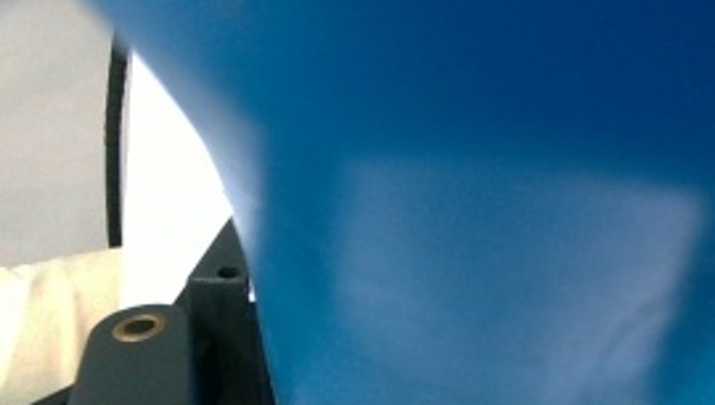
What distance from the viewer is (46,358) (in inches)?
13.97

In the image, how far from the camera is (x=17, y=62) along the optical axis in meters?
1.817

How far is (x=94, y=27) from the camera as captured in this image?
1.949m

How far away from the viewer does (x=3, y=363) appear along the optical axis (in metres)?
0.347

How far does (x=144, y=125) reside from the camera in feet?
0.923

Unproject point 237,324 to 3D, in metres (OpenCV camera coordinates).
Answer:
(-0.017, 0.017, 0.082)

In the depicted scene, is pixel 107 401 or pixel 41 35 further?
pixel 41 35

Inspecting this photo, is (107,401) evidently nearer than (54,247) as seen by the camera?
Yes

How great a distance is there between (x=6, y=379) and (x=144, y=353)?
33.4cm

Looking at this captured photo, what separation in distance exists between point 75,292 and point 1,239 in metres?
1.045

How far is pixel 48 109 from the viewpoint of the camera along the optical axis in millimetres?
1610

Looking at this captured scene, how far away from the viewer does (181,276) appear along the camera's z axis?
0.696 feet

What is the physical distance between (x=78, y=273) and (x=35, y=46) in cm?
179.2

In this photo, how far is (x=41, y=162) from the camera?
1.437 meters

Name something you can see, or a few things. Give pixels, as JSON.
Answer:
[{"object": "blue bottle", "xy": [523, 138]}]

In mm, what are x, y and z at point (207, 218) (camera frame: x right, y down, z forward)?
(-58, 6, 232)

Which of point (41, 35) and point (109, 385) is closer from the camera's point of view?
point (109, 385)

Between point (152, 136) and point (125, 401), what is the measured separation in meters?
0.228
